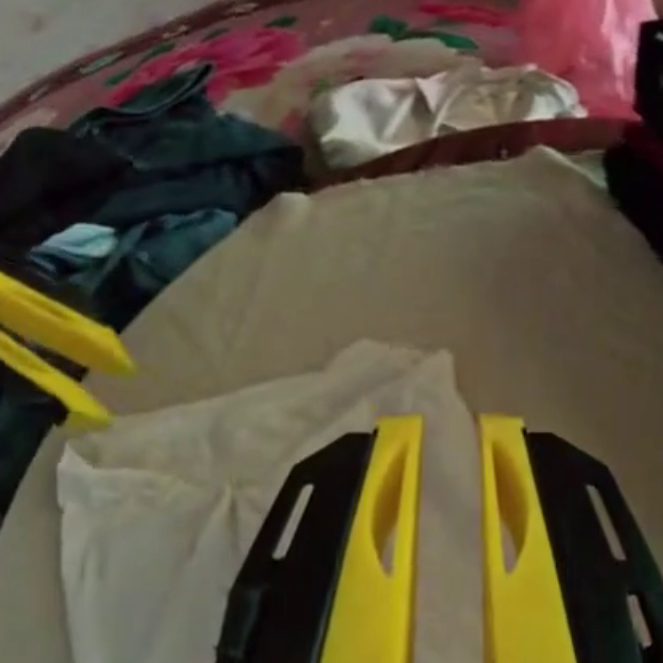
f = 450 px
[request] If you measured from the camera, would the point at (164, 516) or the point at (489, 250) be closer?
[reply] The point at (164, 516) sits closer.
[request] For this image, determine the depth of the point at (449, 381). Use centimeters.
[reply] Roughly 32.2 cm.
[request] For this image, determine the depth of the point at (317, 68). Use centimeters.
[reply] The depth is 105.3 cm.
[request] Is the point at (623, 265) more distant from the camera than 46 cm? Return a boolean.
[reply] False
[request] Say which is nearer to the lens: the point at (636, 311) or the point at (588, 93).
[reply] The point at (636, 311) is in front.
